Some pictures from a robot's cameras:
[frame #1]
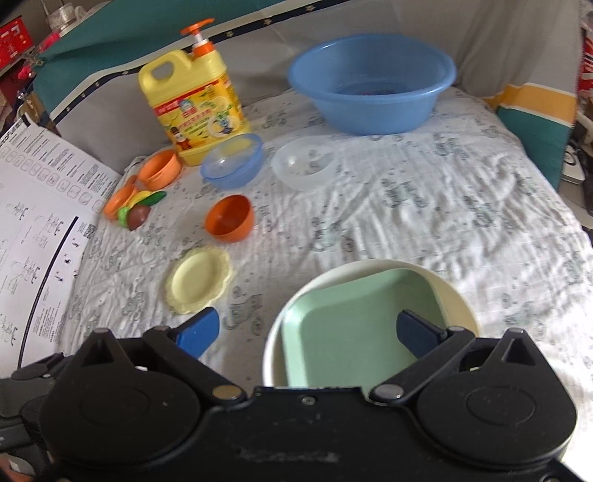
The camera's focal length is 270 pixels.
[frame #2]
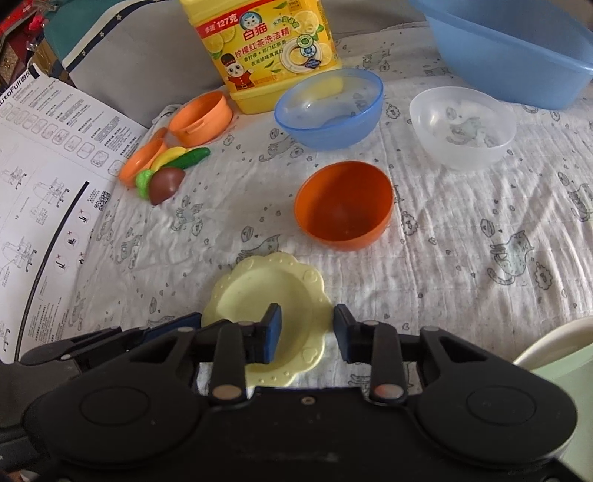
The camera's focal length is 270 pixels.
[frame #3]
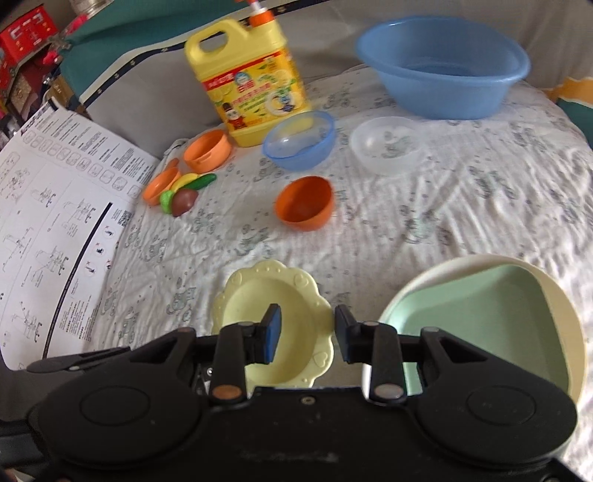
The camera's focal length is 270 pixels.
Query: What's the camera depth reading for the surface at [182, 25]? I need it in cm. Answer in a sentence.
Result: The camera sees the surface at [182, 25] at a depth of 42.0cm.
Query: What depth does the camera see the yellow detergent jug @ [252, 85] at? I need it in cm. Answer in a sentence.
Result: The distance from the camera to the yellow detergent jug @ [252, 85] is 36.3cm.
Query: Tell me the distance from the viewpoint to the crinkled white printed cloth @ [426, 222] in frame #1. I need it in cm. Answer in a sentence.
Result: The z-distance from the camera to the crinkled white printed cloth @ [426, 222] in frame #1 is 29.0cm.
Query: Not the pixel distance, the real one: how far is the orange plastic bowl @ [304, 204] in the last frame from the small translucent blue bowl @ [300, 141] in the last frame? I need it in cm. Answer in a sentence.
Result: In the real scene, the orange plastic bowl @ [304, 204] in the last frame and the small translucent blue bowl @ [300, 141] in the last frame are separated by 15.1cm, point to point.
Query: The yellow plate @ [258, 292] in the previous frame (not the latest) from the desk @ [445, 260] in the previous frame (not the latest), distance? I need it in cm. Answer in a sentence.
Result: The real-world distance between the yellow plate @ [258, 292] in the previous frame (not the latest) and the desk @ [445, 260] in the previous frame (not the latest) is approximately 12.5cm.
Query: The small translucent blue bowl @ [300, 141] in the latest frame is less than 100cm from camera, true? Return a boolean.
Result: true
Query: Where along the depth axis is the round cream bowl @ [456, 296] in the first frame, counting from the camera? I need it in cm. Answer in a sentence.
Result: The scene depth at the round cream bowl @ [456, 296] in the first frame is 21.1cm.
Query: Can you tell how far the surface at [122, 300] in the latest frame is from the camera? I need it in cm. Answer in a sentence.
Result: The picture puts the surface at [122, 300] in the latest frame at a depth of 36.0cm.
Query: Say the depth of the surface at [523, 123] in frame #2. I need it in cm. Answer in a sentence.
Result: The distance between the lens and the surface at [523, 123] in frame #2 is 19.6cm.
